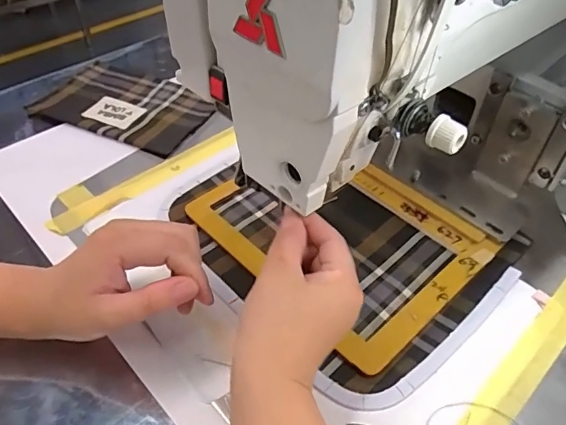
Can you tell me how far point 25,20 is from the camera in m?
2.149

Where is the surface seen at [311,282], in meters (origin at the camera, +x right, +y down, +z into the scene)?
(0.016, 0.041, 0.277)

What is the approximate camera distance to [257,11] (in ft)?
0.775

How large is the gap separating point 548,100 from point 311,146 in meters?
0.232

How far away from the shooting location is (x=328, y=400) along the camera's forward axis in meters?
0.307

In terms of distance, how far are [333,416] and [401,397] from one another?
0.153 feet

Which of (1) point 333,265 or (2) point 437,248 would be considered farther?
(2) point 437,248

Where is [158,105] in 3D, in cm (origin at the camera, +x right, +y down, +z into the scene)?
(-13.8, -11.7, 52.5)

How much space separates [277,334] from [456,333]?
155 millimetres

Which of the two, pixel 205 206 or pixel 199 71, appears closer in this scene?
pixel 199 71

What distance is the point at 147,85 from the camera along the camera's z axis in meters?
0.553

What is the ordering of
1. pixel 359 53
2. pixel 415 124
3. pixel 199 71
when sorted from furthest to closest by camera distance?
pixel 199 71 > pixel 415 124 > pixel 359 53

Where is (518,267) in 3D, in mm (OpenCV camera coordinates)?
(191, 44, 387)

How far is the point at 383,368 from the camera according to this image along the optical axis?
1.058ft

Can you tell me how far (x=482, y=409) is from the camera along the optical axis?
11.99 inches

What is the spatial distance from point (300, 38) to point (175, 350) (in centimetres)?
22.2

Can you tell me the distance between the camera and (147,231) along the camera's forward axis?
0.291m

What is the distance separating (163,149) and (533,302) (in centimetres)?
35.4

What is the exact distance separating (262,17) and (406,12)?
0.239 ft

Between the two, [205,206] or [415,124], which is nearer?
[415,124]

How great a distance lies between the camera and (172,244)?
28.4 cm

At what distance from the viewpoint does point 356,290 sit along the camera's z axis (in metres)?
0.280

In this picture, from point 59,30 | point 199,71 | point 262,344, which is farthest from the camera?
point 59,30
